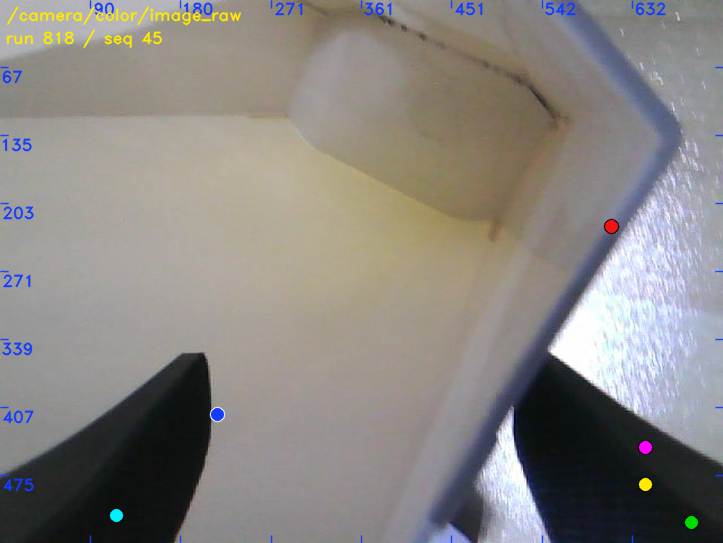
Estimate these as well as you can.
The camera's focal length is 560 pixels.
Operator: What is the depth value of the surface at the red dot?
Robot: Its depth is about 0.15 meters.
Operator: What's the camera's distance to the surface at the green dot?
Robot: 0.06 meters from the camera.
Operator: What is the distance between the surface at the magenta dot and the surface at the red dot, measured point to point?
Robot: That's roughly 0.08 meters.
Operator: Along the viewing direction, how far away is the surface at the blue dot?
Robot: It's 0.27 meters away.
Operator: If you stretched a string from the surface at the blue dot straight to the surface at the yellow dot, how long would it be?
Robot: Somewhere around 0.23 meters.
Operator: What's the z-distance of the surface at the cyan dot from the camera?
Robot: Roughly 0.08 meters.
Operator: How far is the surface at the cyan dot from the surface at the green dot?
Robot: About 0.07 meters, straight-line.
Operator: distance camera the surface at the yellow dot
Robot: Its depth is about 0.07 meters.
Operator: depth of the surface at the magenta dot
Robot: Its depth is about 0.08 meters.
